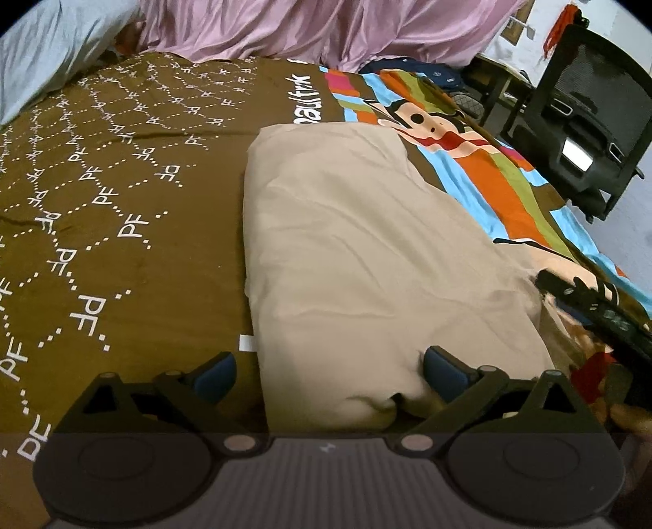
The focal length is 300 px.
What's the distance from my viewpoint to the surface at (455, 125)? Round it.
67 cm

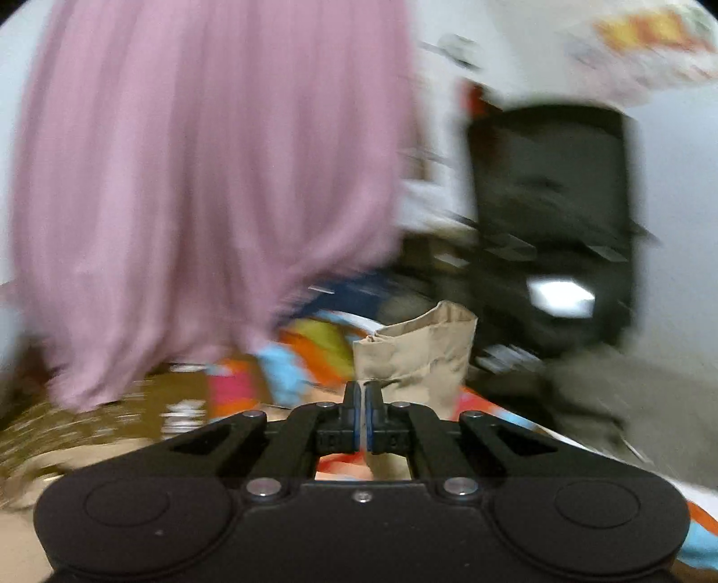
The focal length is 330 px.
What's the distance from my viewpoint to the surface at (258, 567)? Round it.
4 cm

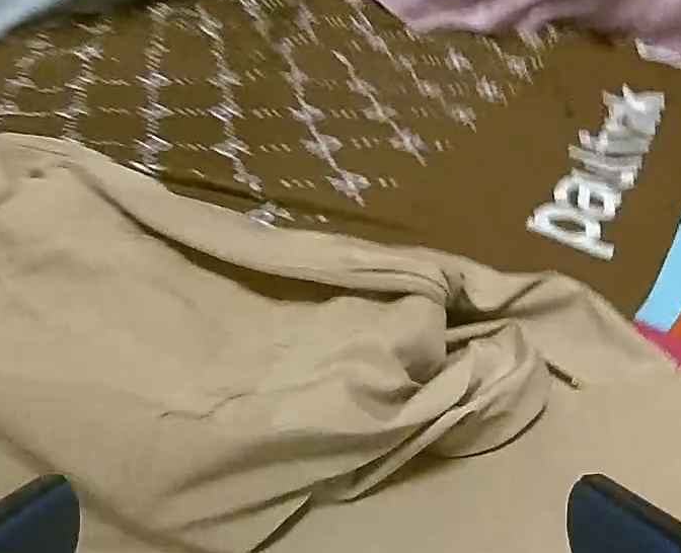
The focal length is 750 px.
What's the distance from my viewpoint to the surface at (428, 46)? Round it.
89 cm

